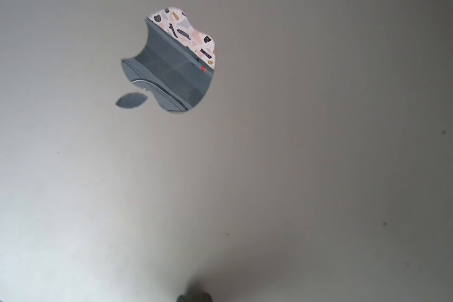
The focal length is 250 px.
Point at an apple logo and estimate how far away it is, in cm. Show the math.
Location: (172, 70)
Opposite edges: (135, 56), (215, 66)
Size in pixels = sqrt((215 - 135)**2 + (66 - 56)**2) = 81 px
True size ~ 3.2 cm
Depth = focal length * true size / size in pixels = 250 * 3.2 / 81 = 9.9 cm
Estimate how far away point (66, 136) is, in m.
0.095
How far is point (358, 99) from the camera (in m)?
0.103
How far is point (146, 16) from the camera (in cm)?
9.8
